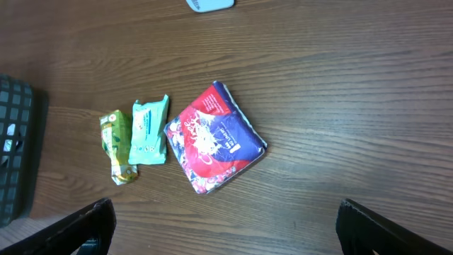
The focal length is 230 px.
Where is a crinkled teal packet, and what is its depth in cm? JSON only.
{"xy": [148, 144], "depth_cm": 42.5}
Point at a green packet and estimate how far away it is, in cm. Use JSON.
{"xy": [115, 121], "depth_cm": 44.8}
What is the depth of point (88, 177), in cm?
51.0
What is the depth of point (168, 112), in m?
0.448
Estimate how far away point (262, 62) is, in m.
0.387
